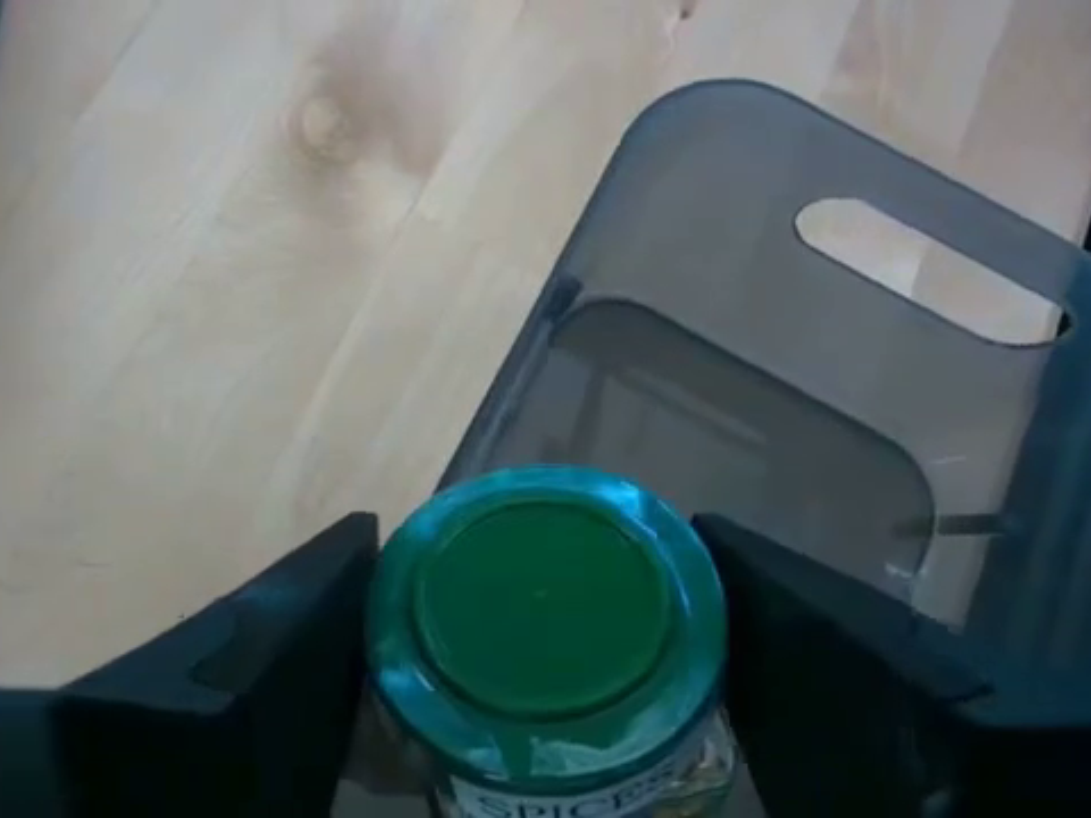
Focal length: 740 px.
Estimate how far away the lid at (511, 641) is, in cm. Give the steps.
Real size ~ 4.0 cm
Edges: (369, 641), (726, 641)
Size in the image = 726 - 369 = 357 px
Distance from the camera = focal length * real size / size in the image = 740 * 4.0 / 357 = 8.3 cm
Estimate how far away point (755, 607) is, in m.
0.075
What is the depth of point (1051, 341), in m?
0.222
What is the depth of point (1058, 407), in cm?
21.8
